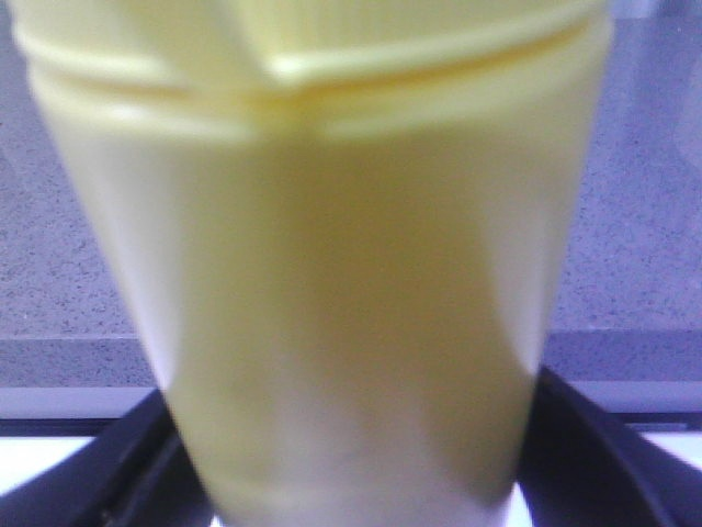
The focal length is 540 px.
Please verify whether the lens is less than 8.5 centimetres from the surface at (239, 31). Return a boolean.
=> true
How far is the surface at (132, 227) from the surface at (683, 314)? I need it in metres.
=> I get 0.302 metres.
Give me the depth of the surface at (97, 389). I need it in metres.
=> About 0.316 metres from the camera.
